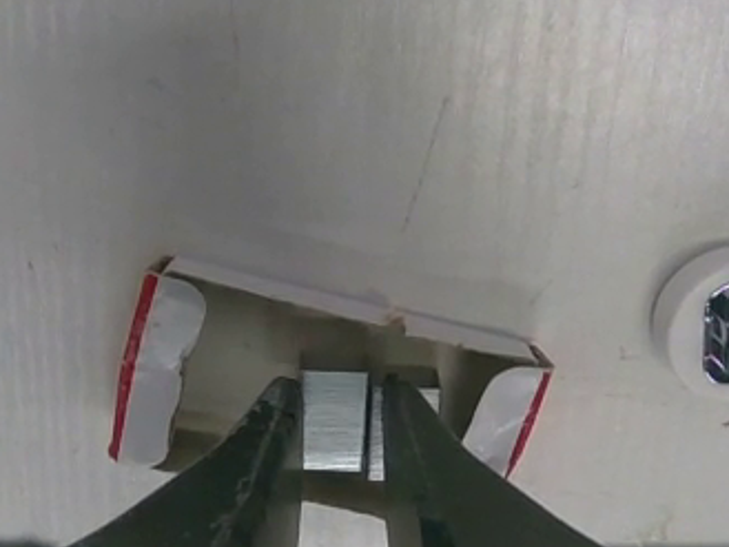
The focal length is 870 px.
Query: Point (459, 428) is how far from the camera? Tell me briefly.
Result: Approximately 0.158 meters.
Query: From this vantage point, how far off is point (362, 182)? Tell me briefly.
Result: Close to 0.146 meters.
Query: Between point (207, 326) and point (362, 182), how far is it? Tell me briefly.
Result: That's roughly 0.037 meters.
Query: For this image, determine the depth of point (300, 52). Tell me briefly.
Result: Around 0.138 meters.
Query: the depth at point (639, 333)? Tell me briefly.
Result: It's 0.158 meters away.
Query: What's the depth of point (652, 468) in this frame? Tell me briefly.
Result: The depth is 0.168 meters.
